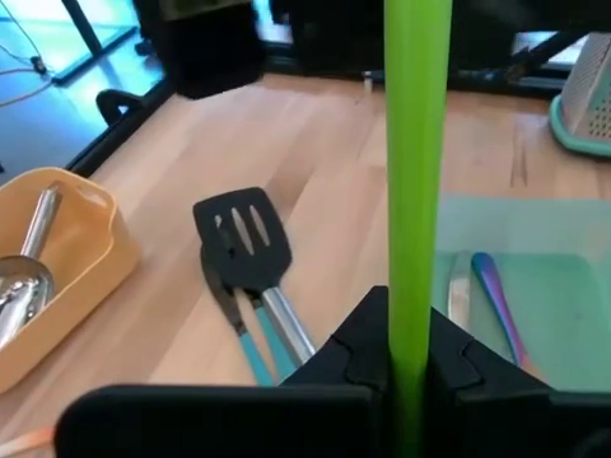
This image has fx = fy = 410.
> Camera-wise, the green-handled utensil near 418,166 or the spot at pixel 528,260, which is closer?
The green-handled utensil near 418,166.
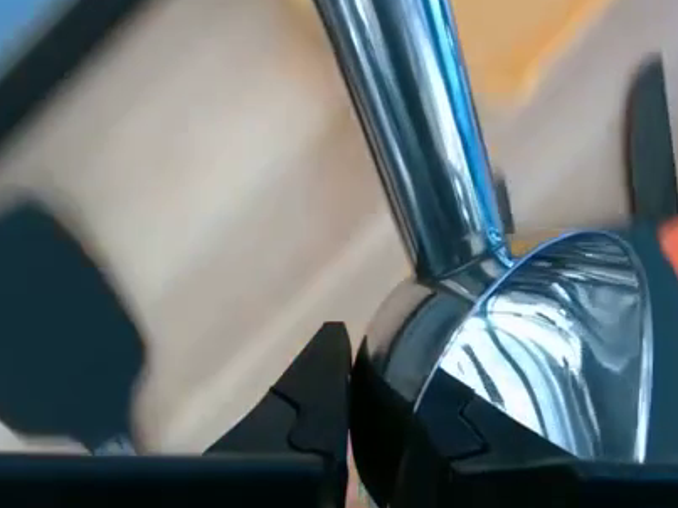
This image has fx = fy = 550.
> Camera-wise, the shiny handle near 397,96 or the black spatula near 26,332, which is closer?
The shiny handle.
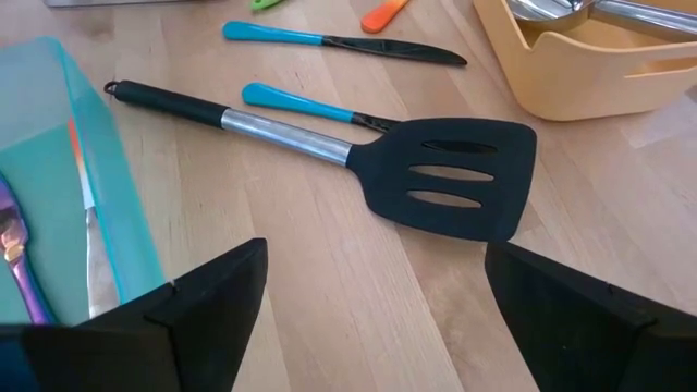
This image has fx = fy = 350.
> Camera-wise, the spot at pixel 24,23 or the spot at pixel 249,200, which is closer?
The spot at pixel 249,200.
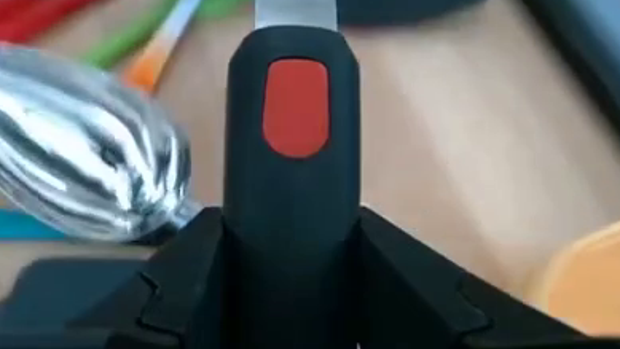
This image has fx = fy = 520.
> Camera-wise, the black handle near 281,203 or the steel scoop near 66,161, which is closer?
The black handle.
